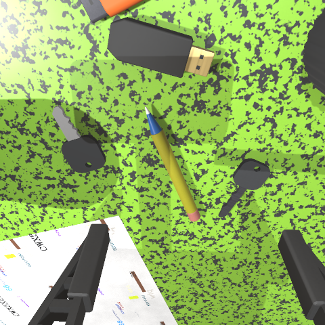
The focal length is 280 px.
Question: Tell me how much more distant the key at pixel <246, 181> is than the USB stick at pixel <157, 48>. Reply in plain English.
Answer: Along the optical axis, the key at pixel <246, 181> lies beyond the USB stick at pixel <157, 48> by 4.7 cm.

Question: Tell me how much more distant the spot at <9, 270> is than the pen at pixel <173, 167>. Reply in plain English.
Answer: Along the optical axis, the spot at <9, 270> lies beyond the pen at pixel <173, 167> by 7.6 cm.

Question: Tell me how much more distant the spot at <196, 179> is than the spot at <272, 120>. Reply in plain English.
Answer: Along the optical axis, the spot at <196, 179> lies beyond the spot at <272, 120> by 2.5 cm.

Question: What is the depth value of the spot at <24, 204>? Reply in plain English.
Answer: From where the picture was taken, the spot at <24, 204> is about 20.5 cm away.

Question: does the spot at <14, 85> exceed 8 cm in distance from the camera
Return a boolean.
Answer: true

